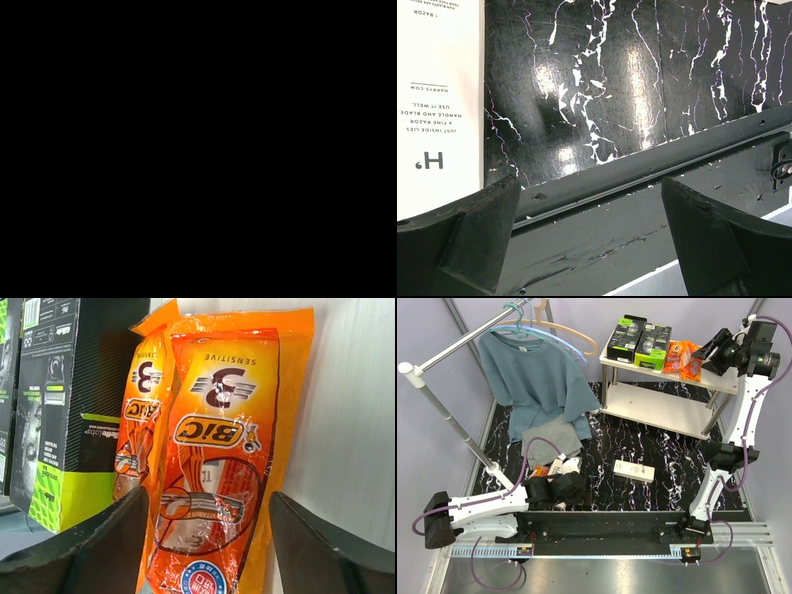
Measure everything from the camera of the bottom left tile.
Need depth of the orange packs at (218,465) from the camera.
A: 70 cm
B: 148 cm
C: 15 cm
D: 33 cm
C: 15 cm
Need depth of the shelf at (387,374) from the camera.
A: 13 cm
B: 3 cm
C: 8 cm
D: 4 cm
A: 13 cm
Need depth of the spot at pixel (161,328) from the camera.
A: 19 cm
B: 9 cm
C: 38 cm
A: 19 cm
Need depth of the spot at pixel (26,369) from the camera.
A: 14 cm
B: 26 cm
B: 26 cm
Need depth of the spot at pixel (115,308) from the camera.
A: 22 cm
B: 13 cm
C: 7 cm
A: 22 cm
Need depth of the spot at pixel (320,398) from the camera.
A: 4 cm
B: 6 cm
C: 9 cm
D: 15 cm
D: 15 cm
